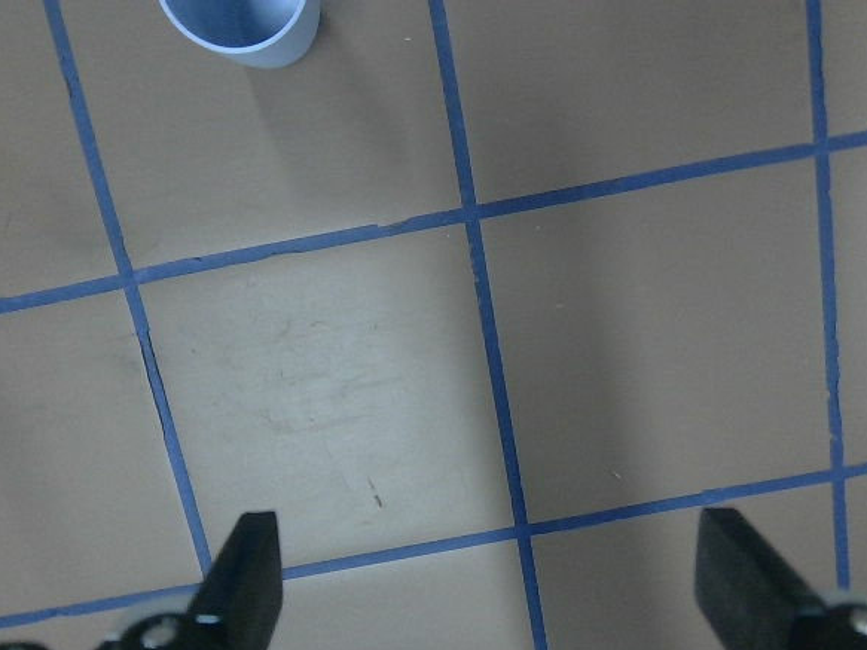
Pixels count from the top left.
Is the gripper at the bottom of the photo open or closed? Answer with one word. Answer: Open
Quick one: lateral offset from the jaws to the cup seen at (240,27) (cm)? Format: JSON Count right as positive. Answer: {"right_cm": -14.4}
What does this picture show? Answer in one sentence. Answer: A light blue cup-like object sits at the top edge of a surface marked with a grid of blue lines, with two dark gripper fingers at the bottom.
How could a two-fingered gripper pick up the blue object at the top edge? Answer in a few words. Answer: Gently grip it by its sides
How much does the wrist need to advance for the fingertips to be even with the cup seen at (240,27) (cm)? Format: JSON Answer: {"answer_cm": 32.1}
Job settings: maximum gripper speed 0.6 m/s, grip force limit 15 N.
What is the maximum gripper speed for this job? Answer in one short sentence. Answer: The maximum gripper speed is 0.6 m/s.
